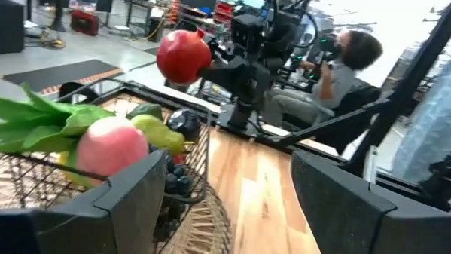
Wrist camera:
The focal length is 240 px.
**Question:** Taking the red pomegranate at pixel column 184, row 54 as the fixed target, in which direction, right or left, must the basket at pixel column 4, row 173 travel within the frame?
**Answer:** Right

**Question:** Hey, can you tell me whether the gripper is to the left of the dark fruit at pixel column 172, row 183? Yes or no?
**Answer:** No

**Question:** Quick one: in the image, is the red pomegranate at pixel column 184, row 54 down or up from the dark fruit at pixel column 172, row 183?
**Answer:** Up

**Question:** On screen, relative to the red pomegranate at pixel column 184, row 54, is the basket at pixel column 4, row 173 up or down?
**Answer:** Down

